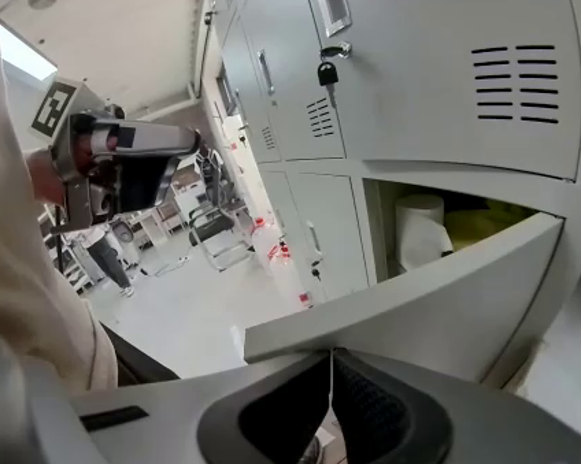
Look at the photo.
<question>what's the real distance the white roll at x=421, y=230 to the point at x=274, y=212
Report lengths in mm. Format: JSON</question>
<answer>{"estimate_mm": 658}</answer>
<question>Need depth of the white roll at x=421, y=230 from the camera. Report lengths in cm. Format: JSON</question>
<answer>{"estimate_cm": 33.4}</answer>
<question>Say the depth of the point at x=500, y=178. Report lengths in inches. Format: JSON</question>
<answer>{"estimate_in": 4.9}</answer>
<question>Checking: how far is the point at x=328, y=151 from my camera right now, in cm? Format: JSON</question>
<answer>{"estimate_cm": 35.9}</answer>
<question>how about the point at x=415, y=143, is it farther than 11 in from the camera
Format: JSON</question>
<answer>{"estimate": false}</answer>
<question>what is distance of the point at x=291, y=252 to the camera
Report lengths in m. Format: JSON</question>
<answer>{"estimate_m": 0.967}</answer>
